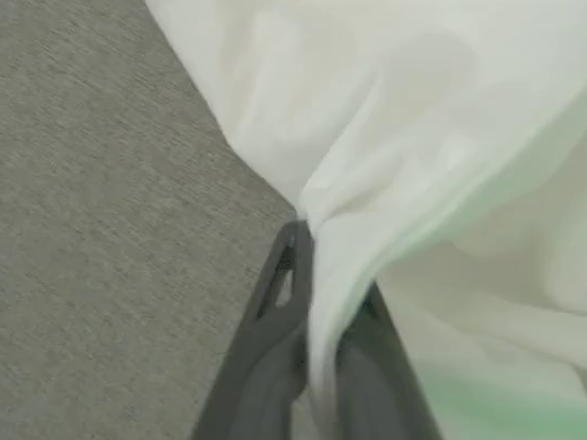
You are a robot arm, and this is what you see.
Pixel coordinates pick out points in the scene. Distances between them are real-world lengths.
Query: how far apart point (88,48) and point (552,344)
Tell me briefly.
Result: About 17.4 cm apart.
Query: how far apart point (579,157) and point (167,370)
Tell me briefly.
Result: About 13.8 cm apart.
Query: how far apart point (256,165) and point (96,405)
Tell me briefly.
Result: About 9.3 cm apart.
